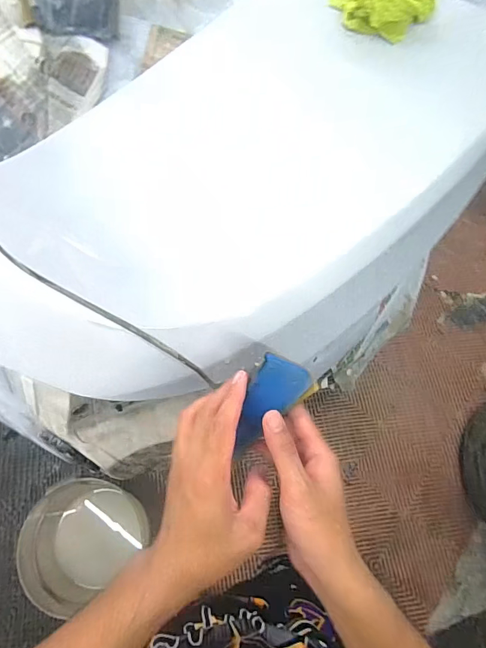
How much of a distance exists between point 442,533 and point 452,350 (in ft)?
2.10

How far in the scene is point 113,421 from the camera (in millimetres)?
568

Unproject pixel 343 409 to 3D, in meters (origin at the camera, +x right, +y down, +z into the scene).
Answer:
(0.354, 0.308, 1.423)

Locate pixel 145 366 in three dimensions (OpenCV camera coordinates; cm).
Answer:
(-10.2, 4.5, 40.1)

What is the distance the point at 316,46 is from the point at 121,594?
0.64 metres

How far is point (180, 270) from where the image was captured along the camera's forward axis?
1.341 ft

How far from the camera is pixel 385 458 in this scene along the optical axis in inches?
53.76

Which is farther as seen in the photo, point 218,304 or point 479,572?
point 479,572

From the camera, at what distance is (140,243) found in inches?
16.04

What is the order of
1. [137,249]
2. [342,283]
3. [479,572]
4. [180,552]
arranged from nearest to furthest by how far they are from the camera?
[180,552]
[137,249]
[342,283]
[479,572]

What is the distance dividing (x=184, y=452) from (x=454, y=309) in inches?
60.40

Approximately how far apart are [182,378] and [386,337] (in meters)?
0.88

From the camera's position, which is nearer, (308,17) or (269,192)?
(269,192)

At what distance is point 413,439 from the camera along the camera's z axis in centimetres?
139.4

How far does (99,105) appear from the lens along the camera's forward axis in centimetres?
45.8

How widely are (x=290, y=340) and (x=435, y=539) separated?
3.833 ft

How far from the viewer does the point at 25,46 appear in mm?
430

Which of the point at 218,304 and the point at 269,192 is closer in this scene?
the point at 218,304

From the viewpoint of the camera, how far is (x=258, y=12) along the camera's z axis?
0.53 metres

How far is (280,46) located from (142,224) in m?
0.32

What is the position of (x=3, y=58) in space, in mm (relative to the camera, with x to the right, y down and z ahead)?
(-265, -293, 426)

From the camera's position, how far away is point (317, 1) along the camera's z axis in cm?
54.5

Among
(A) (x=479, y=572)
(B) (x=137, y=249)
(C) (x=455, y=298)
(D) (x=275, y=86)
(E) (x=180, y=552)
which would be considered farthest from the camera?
(C) (x=455, y=298)
